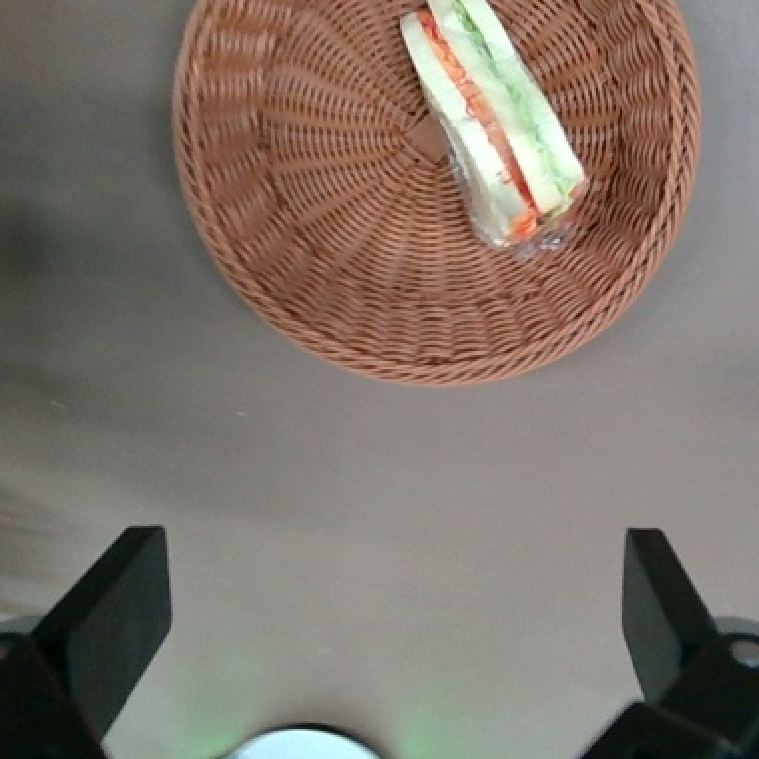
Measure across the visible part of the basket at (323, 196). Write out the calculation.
Physical size ≈ 29.0 cm
Edge pixels: (176, 117), (700, 117)
Size in pixels = 700 − 176 = 524 px
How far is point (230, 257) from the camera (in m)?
0.457
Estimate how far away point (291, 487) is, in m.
0.566
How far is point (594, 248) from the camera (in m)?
0.470
